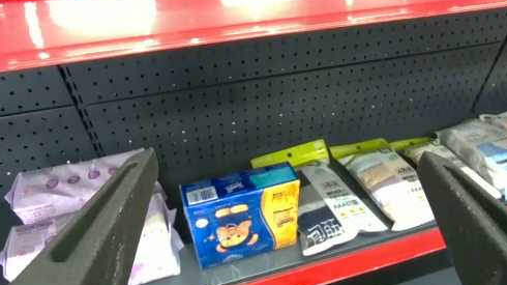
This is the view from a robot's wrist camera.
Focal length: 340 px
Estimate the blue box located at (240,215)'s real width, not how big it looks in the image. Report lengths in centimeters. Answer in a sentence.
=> Side to side, the width of the blue box located at (240,215) is about 15.4 cm.
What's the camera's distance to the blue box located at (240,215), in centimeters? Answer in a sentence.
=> The camera is separated from the blue box located at (240,215) by 46.8 cm.
